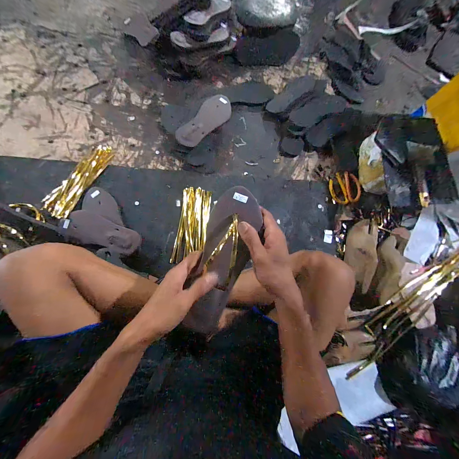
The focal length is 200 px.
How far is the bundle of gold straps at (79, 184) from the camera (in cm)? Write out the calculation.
Edges: (106, 145), (51, 216)
Physical span ≈ 26.8 cm
Span in the image = √((106 - 51)² + (216 - 145)²) = 90 px
Depth = focal length × physical span / span in the image = 200 × 26.8 / 90 = 59.6 cm
